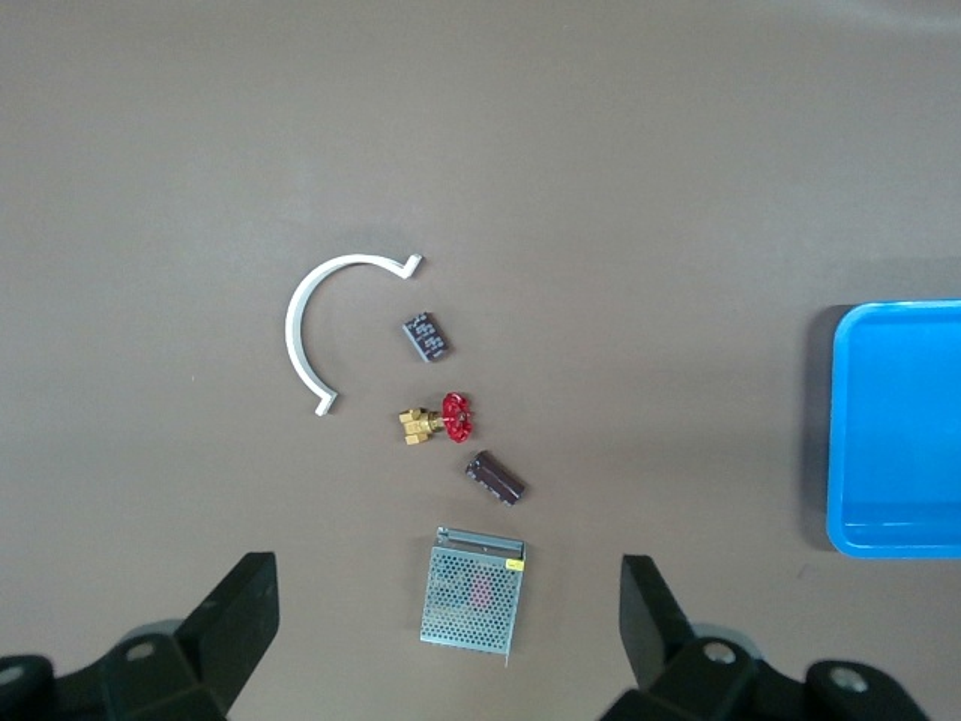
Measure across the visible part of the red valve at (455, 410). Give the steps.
Physical span: about 5.1 cm
Edges: (453, 392), (459, 441)
Span in pixels = sqrt((459 - 453)^2 + (441 - 392)^2) = 49 px
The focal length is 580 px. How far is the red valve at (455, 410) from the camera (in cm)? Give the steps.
Depth = focal length * physical span / span in pixels = 580 * 5.1 / 49 = 60.4 cm
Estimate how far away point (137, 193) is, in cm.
62.8
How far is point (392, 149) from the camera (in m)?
0.608
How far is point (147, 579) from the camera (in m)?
0.679
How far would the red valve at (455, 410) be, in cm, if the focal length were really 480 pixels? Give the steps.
Depth = focal length * physical span / span in pixels = 480 * 5.1 / 49 = 50.0 cm
